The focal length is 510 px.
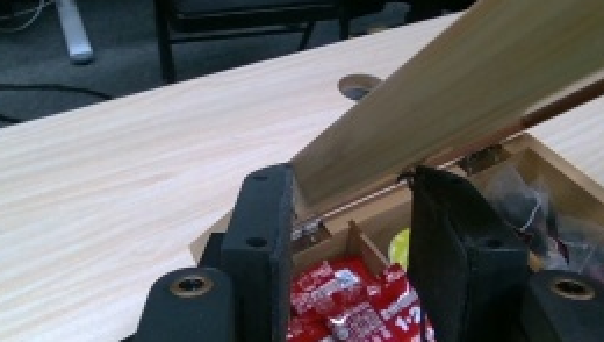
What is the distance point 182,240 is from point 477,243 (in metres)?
0.289

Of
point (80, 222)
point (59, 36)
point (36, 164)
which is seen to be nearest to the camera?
point (80, 222)

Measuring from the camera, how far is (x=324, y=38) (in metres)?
1.771

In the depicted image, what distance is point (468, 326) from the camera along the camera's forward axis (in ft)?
0.249

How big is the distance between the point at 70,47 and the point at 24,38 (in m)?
0.213

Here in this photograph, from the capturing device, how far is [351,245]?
10.28 inches

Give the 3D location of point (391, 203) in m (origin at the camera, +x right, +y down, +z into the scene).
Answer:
(0.048, 0.018, 0.272)

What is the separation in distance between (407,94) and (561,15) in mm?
28

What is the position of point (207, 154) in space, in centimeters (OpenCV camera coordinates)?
(-7.5, -1.3, 40.5)

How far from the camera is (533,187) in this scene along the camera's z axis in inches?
12.45

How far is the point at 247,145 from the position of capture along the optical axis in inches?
16.39

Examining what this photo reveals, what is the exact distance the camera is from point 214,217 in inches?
14.06

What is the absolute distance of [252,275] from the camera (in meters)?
0.074

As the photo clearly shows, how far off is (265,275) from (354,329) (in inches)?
5.85

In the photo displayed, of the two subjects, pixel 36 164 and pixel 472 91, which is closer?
pixel 472 91

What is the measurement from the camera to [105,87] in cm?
154.7

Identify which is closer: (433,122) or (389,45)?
(433,122)

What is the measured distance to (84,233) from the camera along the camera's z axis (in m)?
0.339

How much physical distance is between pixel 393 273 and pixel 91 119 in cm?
30.9

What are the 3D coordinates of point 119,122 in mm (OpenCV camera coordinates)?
(-154, -41, 430)

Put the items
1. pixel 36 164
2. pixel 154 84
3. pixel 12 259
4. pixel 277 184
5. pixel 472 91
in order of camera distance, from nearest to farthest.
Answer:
pixel 472 91
pixel 277 184
pixel 12 259
pixel 36 164
pixel 154 84

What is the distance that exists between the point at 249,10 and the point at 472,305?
3.601 feet

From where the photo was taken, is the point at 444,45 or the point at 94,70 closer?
the point at 444,45
